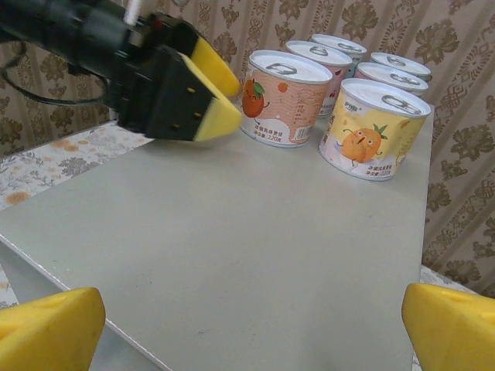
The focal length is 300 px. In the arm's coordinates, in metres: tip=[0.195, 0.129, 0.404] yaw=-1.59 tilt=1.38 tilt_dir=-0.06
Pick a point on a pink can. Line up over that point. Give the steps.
Pink can: pixel (336, 61)
Where the gripper would land: (231, 364)
Error right in the image ≈ 0.092 m
Error up in the image ≈ 0.277 m
Image right, in the arm's axes = (cos(yaw), sin(yaw)) = (cos(-1.59), sin(-1.59)) = (-0.019, -1.000)
Image up, in the arm's axes = (-sin(yaw), cos(yaw)) = (1.000, -0.019)
Move = error right * image right + error up * image up = 0.092 * (-0.019, -1.000) + 0.277 * (1.000, -0.019) = (0.275, -0.097) m
Target = tip + move = (0.195, 0.129) + (0.275, -0.097) = (0.470, 0.032) m
Distance to move = sqrt(0.275^2 + (-0.097)^2) = 0.292 m
Lined up before moving (within 0.02 m)? 0.292 >= 0.02, so no
